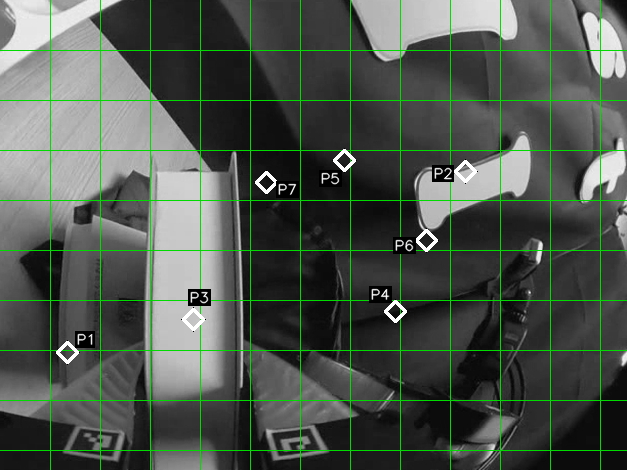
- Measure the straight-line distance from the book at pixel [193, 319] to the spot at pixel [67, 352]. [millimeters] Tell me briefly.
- Somewhere around 146 mm.
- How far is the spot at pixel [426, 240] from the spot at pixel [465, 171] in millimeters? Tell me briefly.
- I get 209 mm.
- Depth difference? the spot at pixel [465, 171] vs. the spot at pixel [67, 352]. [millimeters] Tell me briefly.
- 367 mm, approximately.
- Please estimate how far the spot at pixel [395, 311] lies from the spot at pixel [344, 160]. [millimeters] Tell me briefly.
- It comes to 512 mm.
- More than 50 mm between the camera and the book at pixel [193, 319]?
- yep
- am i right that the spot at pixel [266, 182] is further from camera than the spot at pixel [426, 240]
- nope
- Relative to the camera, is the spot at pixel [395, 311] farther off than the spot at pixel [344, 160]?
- yep
